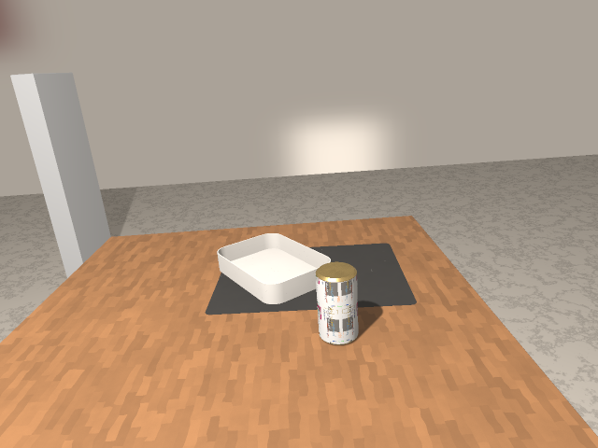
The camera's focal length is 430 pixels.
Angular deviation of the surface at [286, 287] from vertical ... 0 deg
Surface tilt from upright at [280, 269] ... 90 deg
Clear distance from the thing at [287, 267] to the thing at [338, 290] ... 11.8 centimeters
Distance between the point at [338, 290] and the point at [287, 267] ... 32.8 centimeters
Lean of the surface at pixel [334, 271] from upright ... 90 deg
